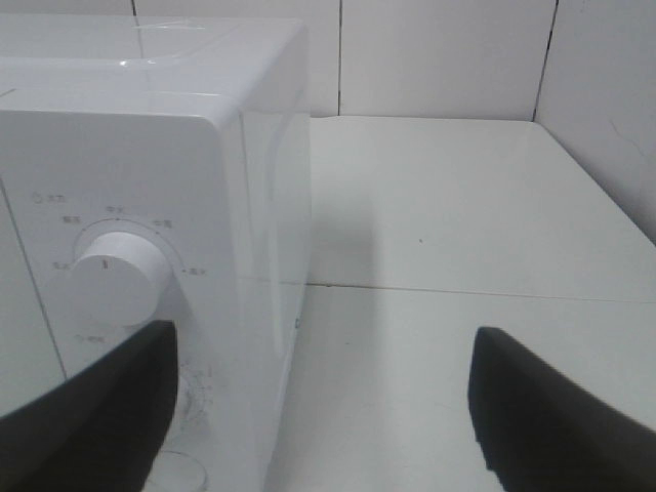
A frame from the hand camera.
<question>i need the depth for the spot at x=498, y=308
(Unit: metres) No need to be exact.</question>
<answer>0.47 m</answer>
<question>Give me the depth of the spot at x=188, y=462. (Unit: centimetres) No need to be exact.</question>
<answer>27 cm</answer>
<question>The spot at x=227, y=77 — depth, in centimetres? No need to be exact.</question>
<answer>23 cm</answer>
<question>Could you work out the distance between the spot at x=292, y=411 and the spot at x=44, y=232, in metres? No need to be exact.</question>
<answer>0.22 m</answer>
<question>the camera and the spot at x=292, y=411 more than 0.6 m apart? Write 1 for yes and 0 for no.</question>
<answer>0</answer>
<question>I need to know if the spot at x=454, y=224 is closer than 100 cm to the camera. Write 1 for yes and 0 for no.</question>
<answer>1</answer>
